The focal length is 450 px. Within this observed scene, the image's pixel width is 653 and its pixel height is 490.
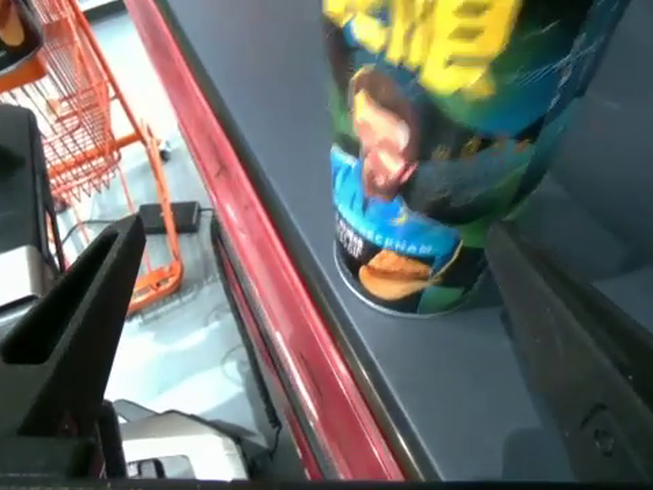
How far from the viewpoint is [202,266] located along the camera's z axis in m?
1.32

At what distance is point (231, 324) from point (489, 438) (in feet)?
3.58

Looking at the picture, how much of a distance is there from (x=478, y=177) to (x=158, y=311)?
4.223 feet

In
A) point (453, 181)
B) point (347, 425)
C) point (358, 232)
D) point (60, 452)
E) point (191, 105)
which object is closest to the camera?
point (60, 452)

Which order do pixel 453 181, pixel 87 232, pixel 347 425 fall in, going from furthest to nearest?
1. pixel 87 232
2. pixel 347 425
3. pixel 453 181

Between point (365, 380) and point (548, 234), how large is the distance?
11.2 centimetres

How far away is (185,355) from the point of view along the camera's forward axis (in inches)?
46.55

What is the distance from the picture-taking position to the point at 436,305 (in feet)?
0.60

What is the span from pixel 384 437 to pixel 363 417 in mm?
11

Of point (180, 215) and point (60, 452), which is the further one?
point (180, 215)

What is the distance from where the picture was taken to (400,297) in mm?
178

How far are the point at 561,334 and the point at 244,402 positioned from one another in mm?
1094

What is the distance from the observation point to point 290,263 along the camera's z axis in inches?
8.44

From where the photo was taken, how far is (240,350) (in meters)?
1.16

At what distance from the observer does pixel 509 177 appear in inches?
4.62

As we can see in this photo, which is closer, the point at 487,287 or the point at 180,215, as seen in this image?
the point at 487,287

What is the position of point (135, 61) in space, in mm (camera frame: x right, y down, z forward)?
(-768, -736, 1717)

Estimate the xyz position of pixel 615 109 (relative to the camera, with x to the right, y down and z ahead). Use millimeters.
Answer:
(160, -76, 262)

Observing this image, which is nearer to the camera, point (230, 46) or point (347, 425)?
point (347, 425)

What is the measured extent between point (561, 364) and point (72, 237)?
1.46 meters

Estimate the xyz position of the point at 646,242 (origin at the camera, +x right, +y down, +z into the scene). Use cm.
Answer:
(14.5, -0.1, 21.4)

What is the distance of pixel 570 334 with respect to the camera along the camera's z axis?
3.57 inches

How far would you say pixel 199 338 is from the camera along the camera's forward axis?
47.28 inches
